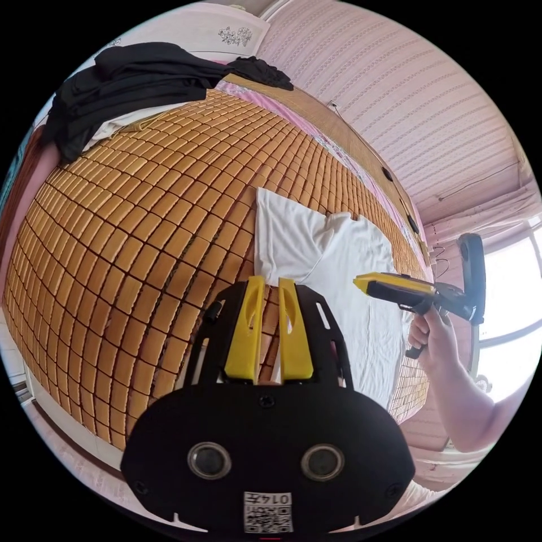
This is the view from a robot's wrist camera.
- Check whether the distance from the camera to point (180,267) is below 0.08 m.
- No.
- Work out which of point (352,321) and point (341,217) is closer to the camera.
- Point (352,321).
- By what amount is point (146,257) deeper than point (336,370)?
- ~0.096 m.
